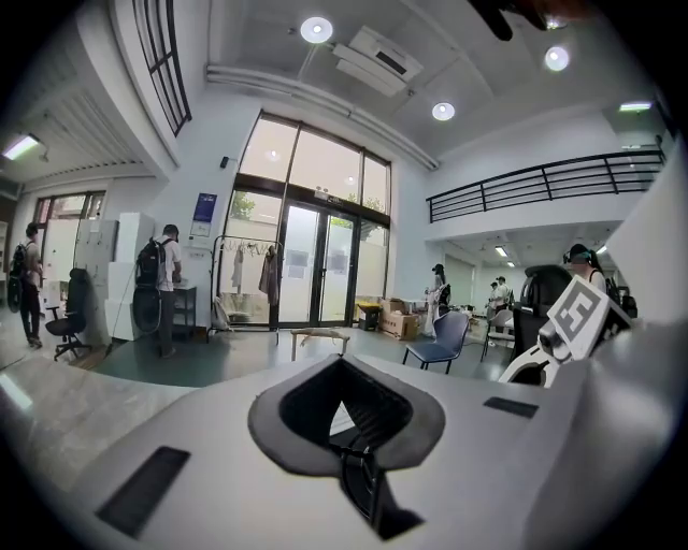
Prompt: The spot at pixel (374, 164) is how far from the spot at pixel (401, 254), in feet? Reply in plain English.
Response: I'd say 7.9 feet.

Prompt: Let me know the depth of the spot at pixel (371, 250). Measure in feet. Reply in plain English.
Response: Roughly 11.9 feet from the viewpoint.

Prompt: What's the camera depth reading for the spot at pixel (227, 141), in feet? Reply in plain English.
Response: Looks like 6.3 feet.

